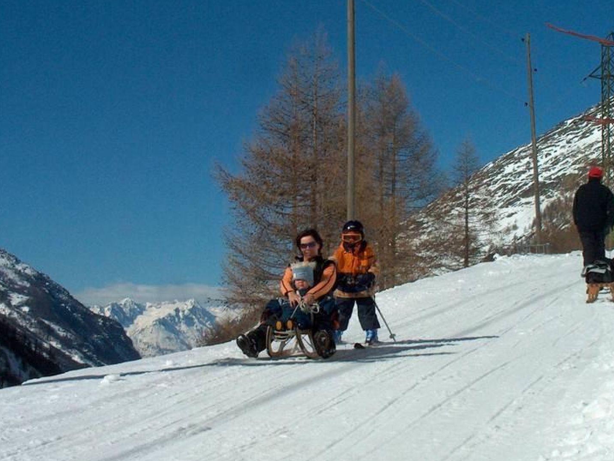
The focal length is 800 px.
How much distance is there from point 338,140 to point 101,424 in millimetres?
23840

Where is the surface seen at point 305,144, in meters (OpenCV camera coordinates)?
(-0.06, -3.14, 29.31)

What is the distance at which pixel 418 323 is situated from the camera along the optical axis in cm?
1235

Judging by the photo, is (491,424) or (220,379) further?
(220,379)

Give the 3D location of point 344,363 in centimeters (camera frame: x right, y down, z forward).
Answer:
(41, 149, 889)

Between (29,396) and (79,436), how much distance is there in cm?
207

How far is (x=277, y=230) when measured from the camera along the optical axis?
93.7ft

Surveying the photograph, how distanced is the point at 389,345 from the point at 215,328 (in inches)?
751

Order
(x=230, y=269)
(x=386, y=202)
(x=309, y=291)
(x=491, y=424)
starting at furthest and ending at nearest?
(x=386, y=202), (x=230, y=269), (x=309, y=291), (x=491, y=424)

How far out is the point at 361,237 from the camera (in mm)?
10842

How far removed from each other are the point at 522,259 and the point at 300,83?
11.1 meters

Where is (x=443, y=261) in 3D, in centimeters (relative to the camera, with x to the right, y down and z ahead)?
(588, 133, 3438)

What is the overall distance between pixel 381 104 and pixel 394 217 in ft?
23.1

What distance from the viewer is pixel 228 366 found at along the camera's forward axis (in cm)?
917

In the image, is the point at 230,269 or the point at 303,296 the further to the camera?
the point at 230,269

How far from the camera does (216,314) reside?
29852 millimetres

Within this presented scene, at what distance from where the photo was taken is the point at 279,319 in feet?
32.2

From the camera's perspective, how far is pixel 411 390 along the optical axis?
279 inches

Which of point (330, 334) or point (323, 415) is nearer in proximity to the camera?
point (323, 415)

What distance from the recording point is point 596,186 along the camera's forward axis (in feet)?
42.0

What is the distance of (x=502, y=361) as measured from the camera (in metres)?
8.23

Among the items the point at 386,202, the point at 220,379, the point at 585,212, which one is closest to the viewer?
the point at 220,379

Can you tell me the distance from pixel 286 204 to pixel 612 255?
11.2 meters
